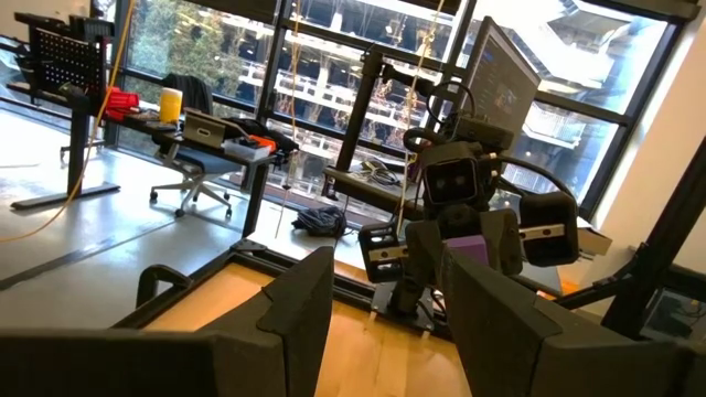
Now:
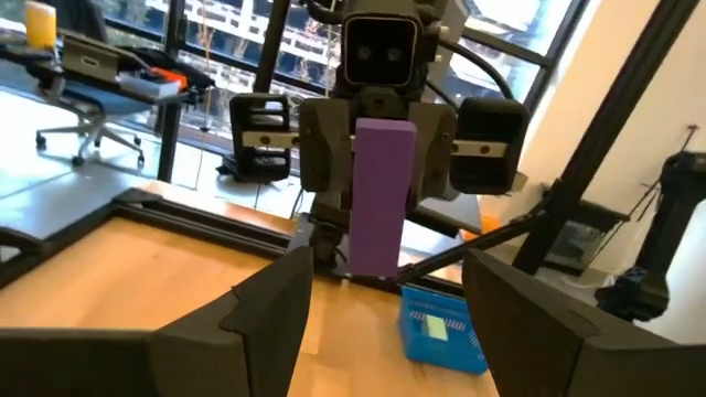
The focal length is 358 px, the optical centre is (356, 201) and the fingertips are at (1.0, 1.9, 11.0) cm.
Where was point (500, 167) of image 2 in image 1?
[564, 242]
